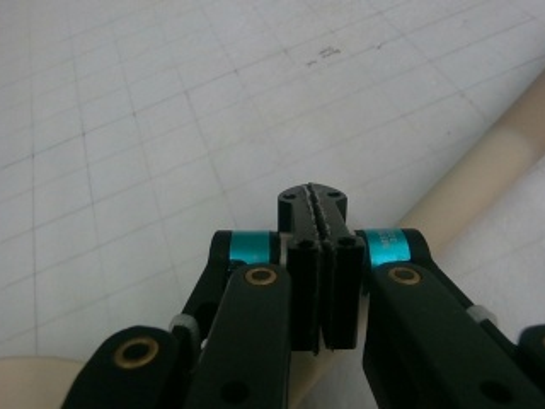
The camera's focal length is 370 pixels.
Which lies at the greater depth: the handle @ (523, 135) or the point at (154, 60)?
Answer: the point at (154, 60)
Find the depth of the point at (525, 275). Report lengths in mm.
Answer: It's roughly 100 mm from the lens.
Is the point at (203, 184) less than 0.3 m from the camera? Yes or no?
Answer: Yes.
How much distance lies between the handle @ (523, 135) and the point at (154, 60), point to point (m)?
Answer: Roughly 0.156 m.
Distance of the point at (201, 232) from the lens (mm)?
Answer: Around 124 mm.
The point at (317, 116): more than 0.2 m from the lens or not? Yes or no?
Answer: No.
